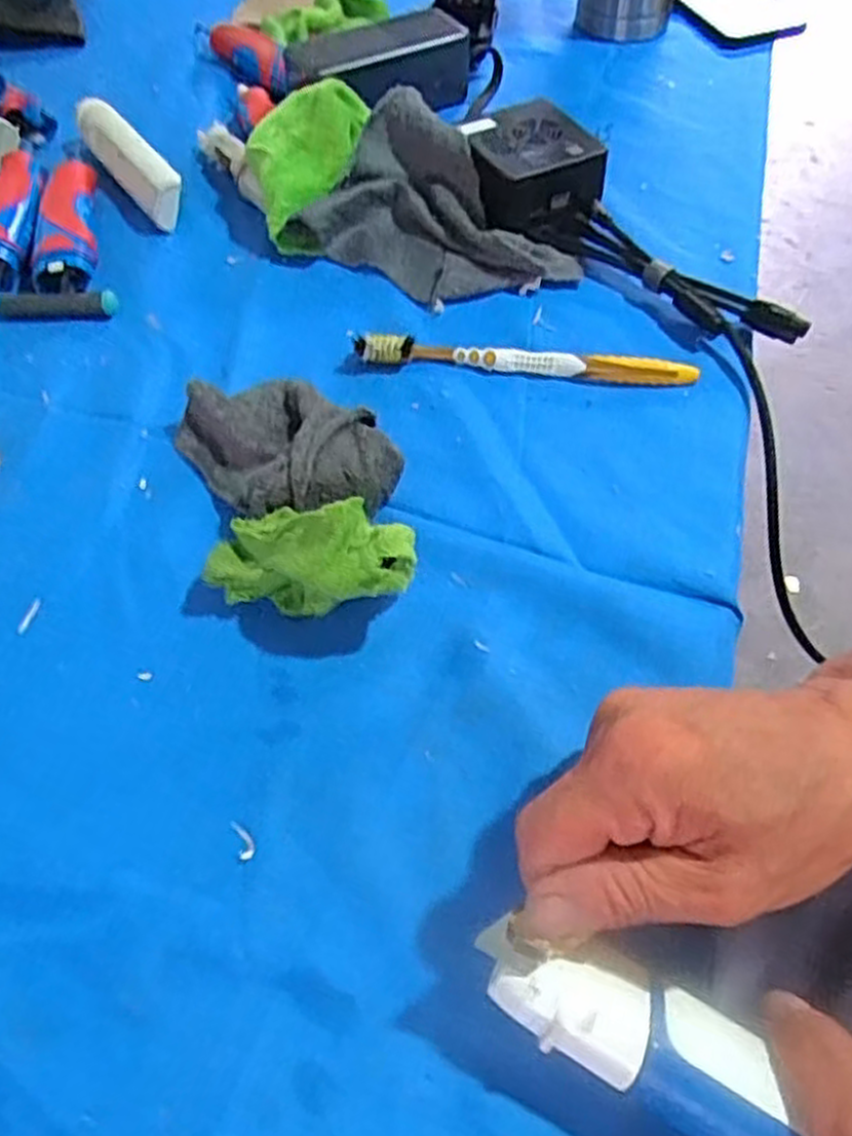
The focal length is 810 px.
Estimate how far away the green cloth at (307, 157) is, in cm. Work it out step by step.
Edge pixels: (342, 81), (278, 251)
True size parallel to the image plane: about 11.5 cm
Apparent size = sqrt((342 - 278)^2 + (251 - 81)^2) = 182 px
Distance = focal length * true size / apparent size = 810 * 11.5 / 182 = 51.2 cm
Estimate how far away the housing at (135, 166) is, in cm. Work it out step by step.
Edge pixels: (77, 103), (178, 217)
True size parallel to the image plane: about 10.4 cm
Apparent size = sqrt((178 - 77)^2 + (217 - 103)^2) = 152 px
Distance = focal length * true size / apparent size = 810 * 10.4 / 152 = 55.4 cm
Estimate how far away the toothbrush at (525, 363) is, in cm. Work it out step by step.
Edge pixels: (353, 346), (698, 375)
True size parallel to the image plane: about 19.0 cm
Apparent size = sqrt((698 - 353)^2 + (375 - 346)^2) = 346 px
Distance = focal length * true size / apparent size = 810 * 19.0 / 346 = 44.5 cm
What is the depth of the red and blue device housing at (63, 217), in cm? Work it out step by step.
Edge pixels: (66, 158), (66, 292)
True size parallel to the image plane: about 8.5 cm
Apparent size = 292 - 158 = 134 px
Distance = focal length * true size / apparent size = 810 * 8.5 / 134 = 51.4 cm
